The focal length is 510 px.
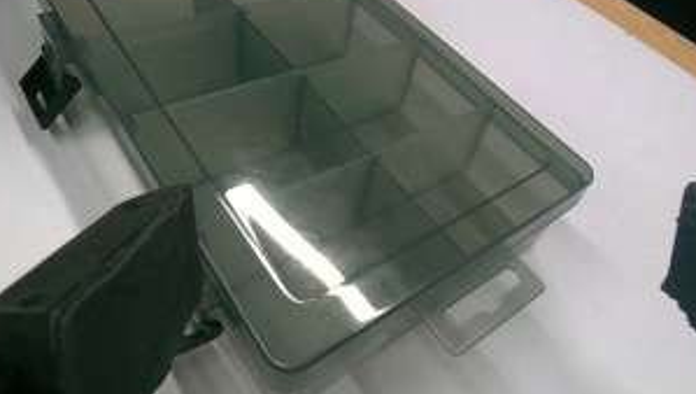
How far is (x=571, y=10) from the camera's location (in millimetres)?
360

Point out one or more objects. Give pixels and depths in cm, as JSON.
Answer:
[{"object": "box", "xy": [282, 110], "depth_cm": 20.2}]

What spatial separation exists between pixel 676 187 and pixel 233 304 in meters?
0.237

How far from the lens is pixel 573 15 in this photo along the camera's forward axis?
35.5cm

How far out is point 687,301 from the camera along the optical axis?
81 millimetres

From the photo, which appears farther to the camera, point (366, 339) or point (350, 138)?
point (350, 138)

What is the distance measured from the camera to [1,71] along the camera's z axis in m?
0.234

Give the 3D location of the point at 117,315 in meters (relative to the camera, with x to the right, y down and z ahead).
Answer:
(-0.030, 0.015, 0.069)

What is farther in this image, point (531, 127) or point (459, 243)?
point (531, 127)

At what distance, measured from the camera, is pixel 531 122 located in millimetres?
195

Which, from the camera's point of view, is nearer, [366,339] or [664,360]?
[366,339]

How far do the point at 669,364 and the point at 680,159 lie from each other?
0.132 metres

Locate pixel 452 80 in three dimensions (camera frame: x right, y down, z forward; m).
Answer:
(0.046, -0.051, 0.218)

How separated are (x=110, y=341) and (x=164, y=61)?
0.544 ft

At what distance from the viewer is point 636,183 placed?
251 mm

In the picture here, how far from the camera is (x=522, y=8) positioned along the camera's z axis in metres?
0.349

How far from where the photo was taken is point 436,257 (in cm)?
14.8

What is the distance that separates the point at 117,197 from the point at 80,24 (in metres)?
0.065
